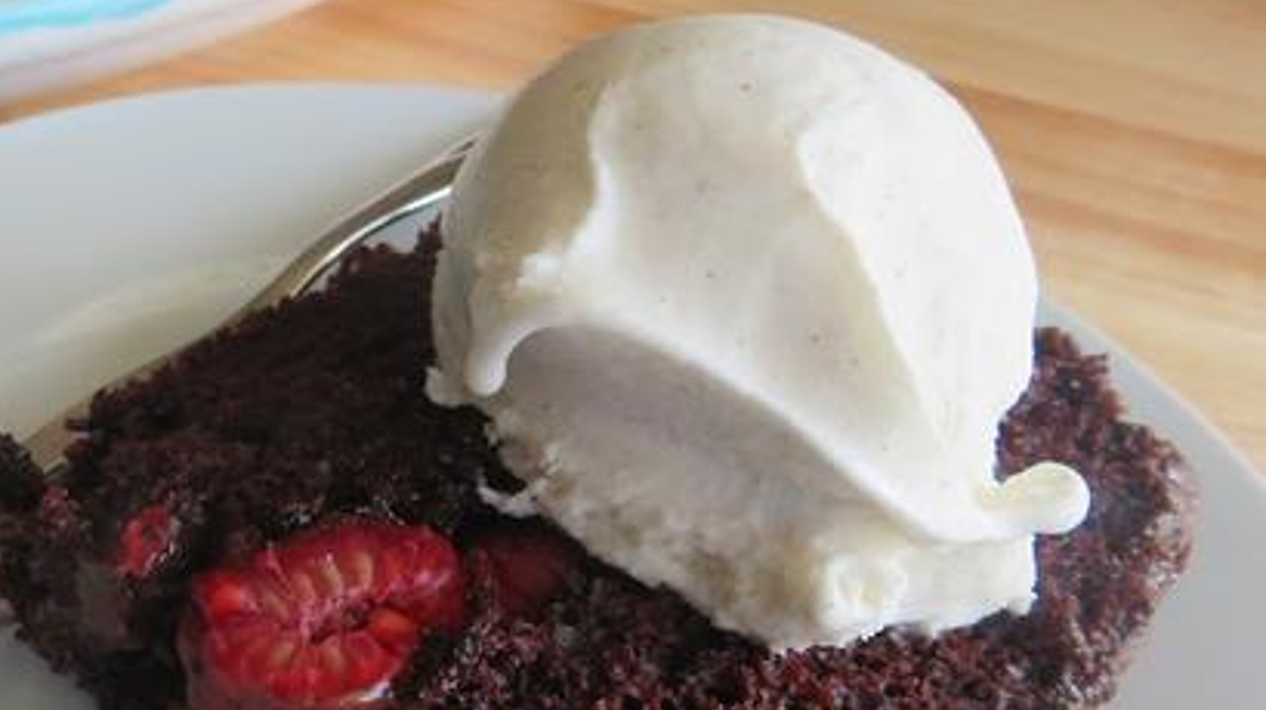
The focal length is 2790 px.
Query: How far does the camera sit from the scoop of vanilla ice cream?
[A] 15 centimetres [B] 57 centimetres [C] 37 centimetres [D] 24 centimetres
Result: [D]
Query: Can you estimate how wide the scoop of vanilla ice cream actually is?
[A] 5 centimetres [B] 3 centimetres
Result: [A]
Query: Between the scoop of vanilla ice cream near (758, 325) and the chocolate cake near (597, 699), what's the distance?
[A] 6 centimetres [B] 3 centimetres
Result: [B]
